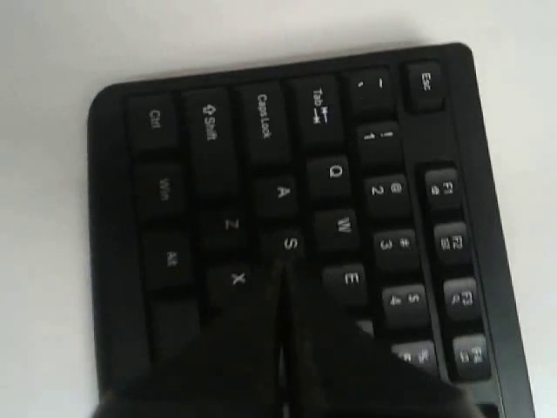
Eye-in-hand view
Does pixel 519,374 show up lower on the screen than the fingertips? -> yes
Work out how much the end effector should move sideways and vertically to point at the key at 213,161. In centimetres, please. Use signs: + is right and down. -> (-2.3, -3.2)
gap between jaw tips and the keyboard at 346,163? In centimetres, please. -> 5.6
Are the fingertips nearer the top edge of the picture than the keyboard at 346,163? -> no
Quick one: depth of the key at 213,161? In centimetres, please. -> 14.7
